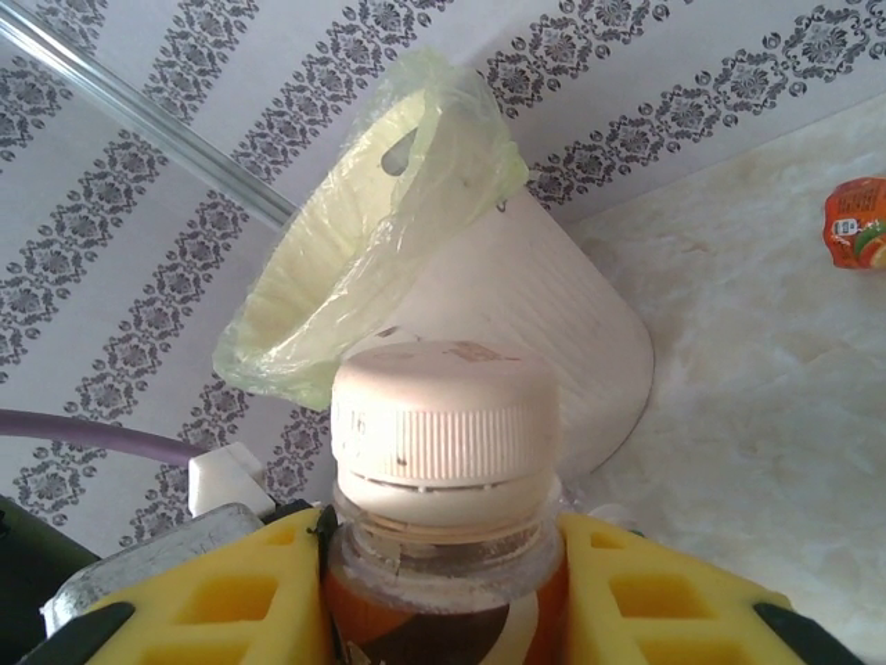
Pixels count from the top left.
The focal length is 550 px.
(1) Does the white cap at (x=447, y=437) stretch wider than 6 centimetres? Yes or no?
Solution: No.
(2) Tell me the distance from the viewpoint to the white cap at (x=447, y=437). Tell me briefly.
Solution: In camera coordinates, the white cap at (x=447, y=437) has a depth of 6.5 centimetres.
